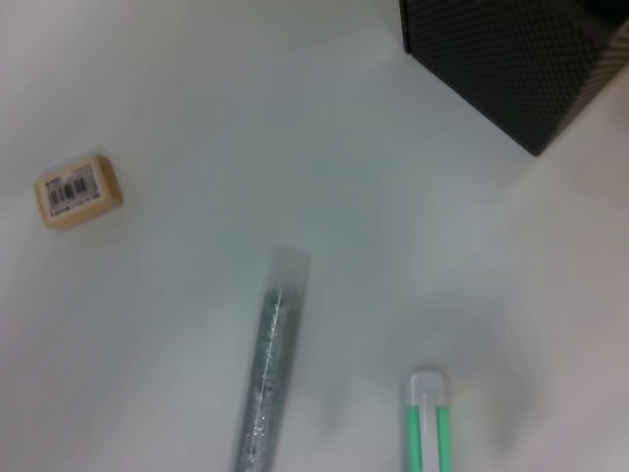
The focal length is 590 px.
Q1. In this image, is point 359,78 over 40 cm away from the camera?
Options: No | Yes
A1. No

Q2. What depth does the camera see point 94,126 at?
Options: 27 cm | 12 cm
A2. 27 cm

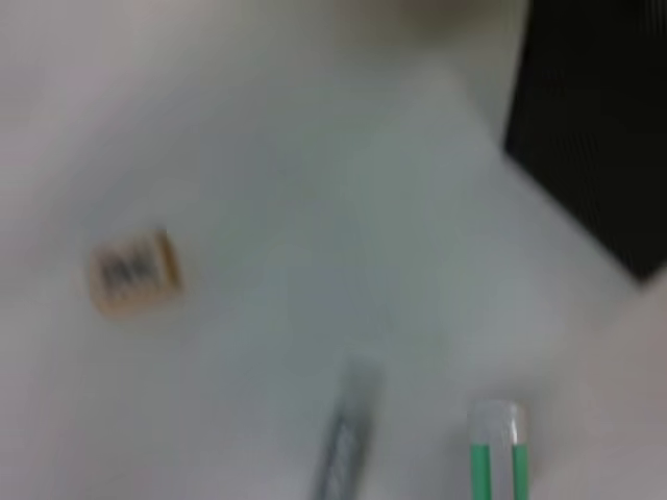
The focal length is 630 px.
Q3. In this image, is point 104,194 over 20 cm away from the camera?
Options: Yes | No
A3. Yes

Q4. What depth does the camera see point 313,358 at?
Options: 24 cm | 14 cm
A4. 24 cm

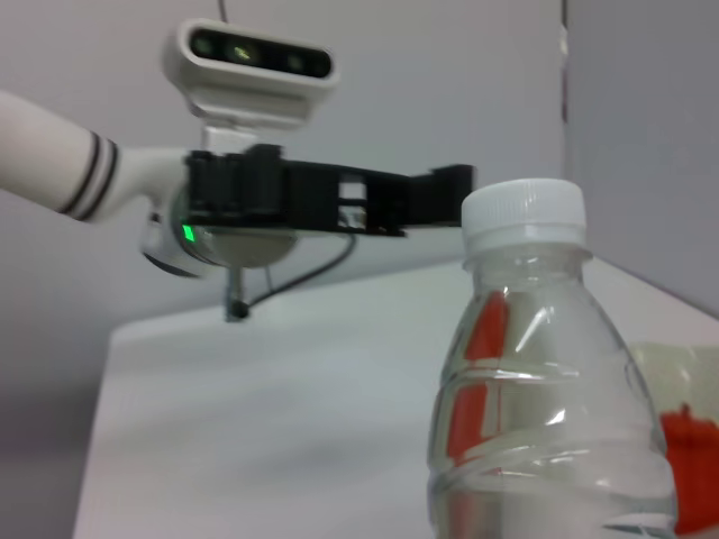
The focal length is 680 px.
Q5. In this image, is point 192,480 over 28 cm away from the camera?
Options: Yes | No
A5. Yes

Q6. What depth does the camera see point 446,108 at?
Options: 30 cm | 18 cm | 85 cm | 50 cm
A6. 85 cm

